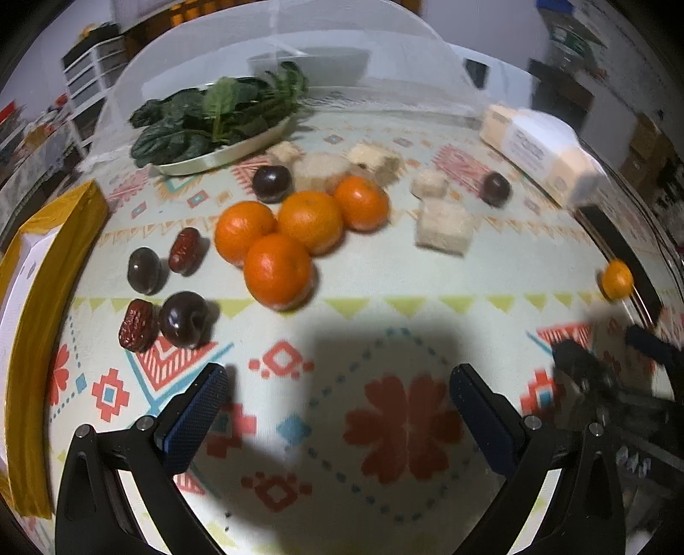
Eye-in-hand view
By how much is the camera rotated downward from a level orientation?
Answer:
55°.
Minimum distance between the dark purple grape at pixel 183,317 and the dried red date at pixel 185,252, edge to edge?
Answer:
32 millimetres.
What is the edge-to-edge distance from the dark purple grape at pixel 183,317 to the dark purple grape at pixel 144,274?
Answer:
38 millimetres.
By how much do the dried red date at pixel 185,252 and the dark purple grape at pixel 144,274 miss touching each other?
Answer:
9 millimetres.
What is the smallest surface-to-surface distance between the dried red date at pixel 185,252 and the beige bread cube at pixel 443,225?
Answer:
129 millimetres.
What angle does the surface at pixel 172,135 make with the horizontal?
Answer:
49°.
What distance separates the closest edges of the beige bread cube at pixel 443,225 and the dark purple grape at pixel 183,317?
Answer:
117 millimetres.
